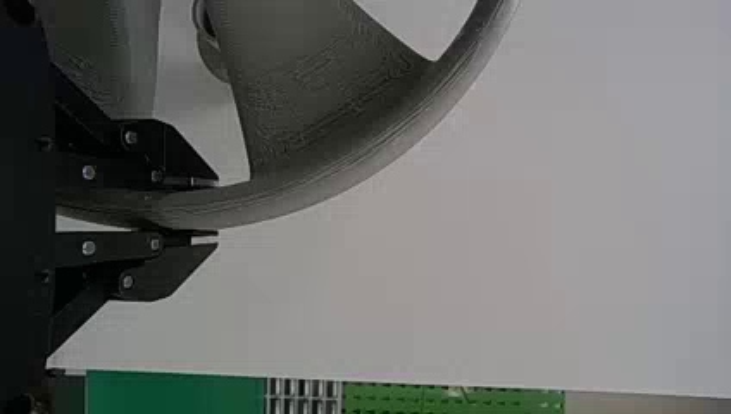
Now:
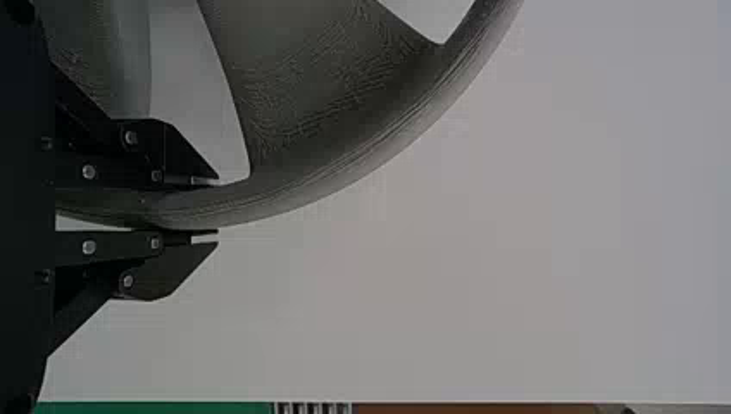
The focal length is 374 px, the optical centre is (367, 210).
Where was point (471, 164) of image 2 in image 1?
[421, 228]
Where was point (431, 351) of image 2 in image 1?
[392, 363]
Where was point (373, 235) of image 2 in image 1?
[351, 275]
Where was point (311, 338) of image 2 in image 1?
[304, 350]
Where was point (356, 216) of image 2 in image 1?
[340, 261]
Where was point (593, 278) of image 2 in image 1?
[510, 313]
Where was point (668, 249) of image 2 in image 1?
[563, 293]
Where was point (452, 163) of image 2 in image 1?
[408, 227]
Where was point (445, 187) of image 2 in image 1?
[403, 243]
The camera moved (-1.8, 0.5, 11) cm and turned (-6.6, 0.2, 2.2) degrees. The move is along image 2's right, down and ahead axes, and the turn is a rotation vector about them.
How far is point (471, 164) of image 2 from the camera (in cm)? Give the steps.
Same point in image 1: (421, 228)
Lens distortion: small
Corrected for the turn = (421, 228) rotated by (6.6, -0.2, -2.2) degrees = (420, 183)
Shift in x = 420 - 471 = -51 px
Pixels from centre = 420 - 367 = 53 px
Depth = (focal length * move right - pixels from centre * move ahead) / shift = (374 * (-1.8) - 53 * 11) / (-51) = (-673.2 - 583) / (-51) = -1256.2 / (-51) = 24.6 cm
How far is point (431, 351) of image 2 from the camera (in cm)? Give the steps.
Same point in image 1: (392, 363)
Lens distortion: small
Corrected for the turn = (392, 363) rotated by (6.6, -0.2, -2.2) degrees = (395, 314)
Shift in y = 314 - 351 = -37 px
Pixels from centre = 314 - 210 = 104 px
Depth = (focal length * move down - pixels from centre * move ahead) / shift = (374 * 0.5 - 104 * 11) / (-37) = (187 - 1144) / (-37) = -957 / (-37) = 25.9 cm
